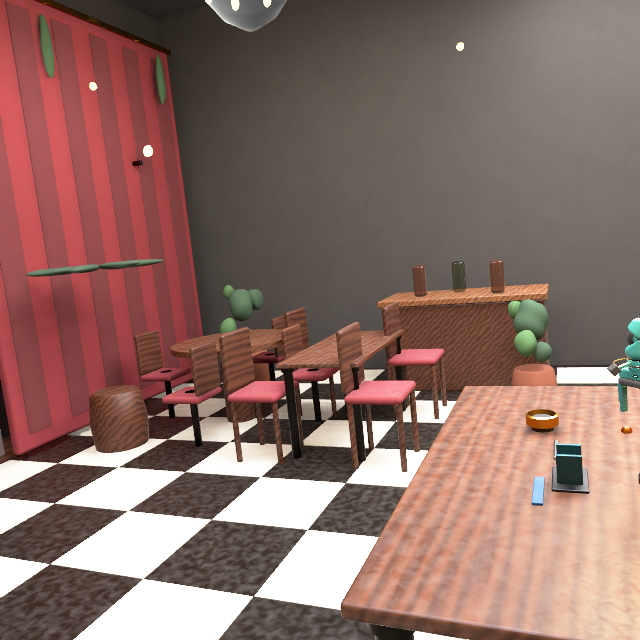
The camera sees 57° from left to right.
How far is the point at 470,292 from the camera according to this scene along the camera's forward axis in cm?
578.2

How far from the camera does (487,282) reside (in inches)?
251.54

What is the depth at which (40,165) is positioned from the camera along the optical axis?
203.30 inches

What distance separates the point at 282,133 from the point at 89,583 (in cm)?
543.8

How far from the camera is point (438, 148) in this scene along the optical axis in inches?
250.23

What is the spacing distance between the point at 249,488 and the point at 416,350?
80.62 inches

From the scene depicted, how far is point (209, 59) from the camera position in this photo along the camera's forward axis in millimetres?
7203

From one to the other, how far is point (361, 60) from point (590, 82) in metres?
2.377

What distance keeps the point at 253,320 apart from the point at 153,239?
1.686 meters

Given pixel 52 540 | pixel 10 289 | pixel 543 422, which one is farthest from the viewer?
pixel 10 289

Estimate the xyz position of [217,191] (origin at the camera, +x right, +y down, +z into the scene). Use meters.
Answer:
(-1.298, -1.627, 7.457)

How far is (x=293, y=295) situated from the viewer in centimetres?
729.1

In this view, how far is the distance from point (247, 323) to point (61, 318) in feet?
8.817

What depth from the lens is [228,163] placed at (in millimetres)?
7335

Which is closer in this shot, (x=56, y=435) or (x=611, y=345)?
(x=56, y=435)

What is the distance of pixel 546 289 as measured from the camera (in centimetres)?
539.5

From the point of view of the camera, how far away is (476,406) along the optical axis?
8.402 feet

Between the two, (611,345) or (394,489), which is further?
(611,345)

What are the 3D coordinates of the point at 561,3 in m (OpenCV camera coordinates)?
(2.340, -3.066, 5.704)

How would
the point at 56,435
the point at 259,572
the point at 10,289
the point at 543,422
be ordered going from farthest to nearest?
the point at 56,435, the point at 10,289, the point at 259,572, the point at 543,422

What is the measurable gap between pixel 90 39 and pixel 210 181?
2.142 meters

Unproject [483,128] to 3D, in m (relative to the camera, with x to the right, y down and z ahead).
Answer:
(1.709, -2.001, 6.153)
